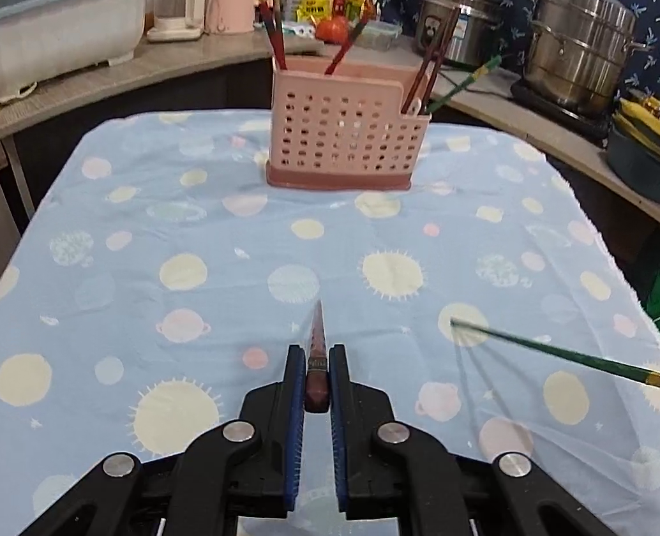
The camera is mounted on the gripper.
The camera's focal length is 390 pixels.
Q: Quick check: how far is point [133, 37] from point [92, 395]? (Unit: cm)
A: The vector from point [133, 37] to point [92, 395] has a length of 71.3 centimeters.
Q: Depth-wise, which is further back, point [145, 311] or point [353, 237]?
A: Between point [145, 311] and point [353, 237], the one lying at greater depth is point [353, 237].
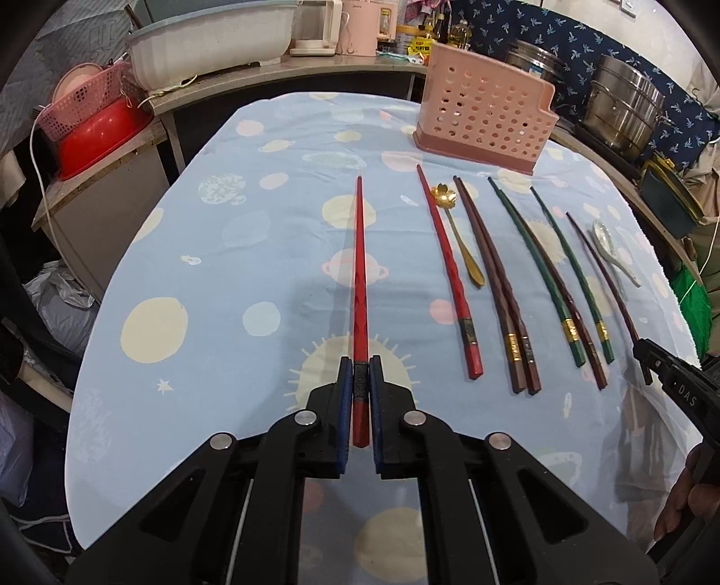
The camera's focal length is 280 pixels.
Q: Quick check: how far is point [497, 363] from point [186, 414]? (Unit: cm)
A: The vector from point [497, 363] to point [186, 414] has a length of 19.1 centimeters.
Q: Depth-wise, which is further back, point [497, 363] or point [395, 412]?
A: Between point [497, 363] and point [395, 412], the one lying at greater depth is point [497, 363].
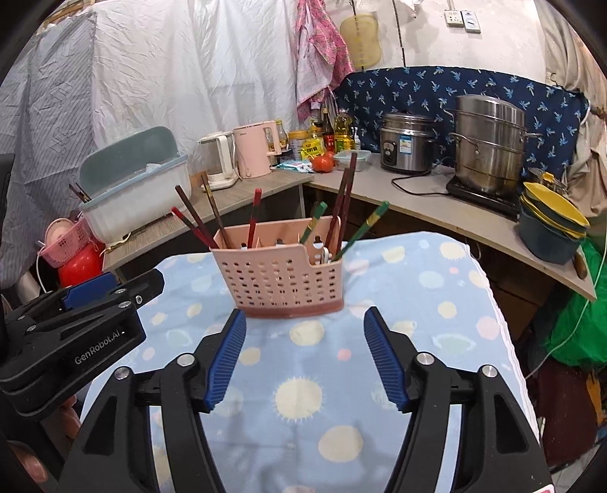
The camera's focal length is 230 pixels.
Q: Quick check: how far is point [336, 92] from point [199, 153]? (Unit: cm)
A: The vector from point [336, 92] to point [199, 153] has a length of 93.4 centimeters.
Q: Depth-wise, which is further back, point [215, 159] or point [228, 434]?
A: Between point [215, 159] and point [228, 434], the one lying at greater depth is point [215, 159].
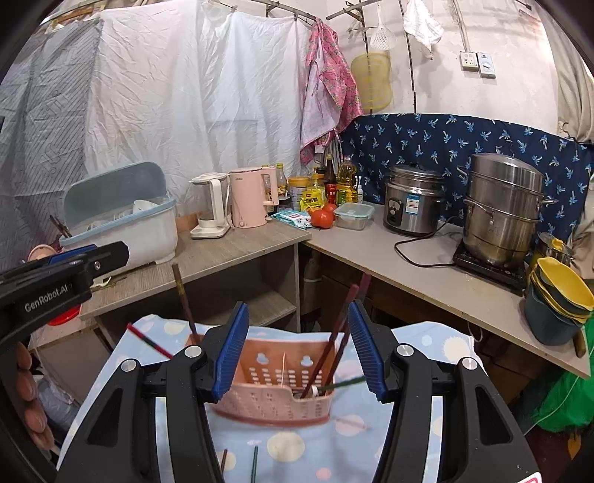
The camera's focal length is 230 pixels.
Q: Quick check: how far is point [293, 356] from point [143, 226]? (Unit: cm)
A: The vector from point [293, 356] to point [143, 226] has a length of 54.9 centimeters.
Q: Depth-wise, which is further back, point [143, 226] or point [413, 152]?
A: Between point [143, 226] and point [413, 152], the one lying at greater depth is point [413, 152].
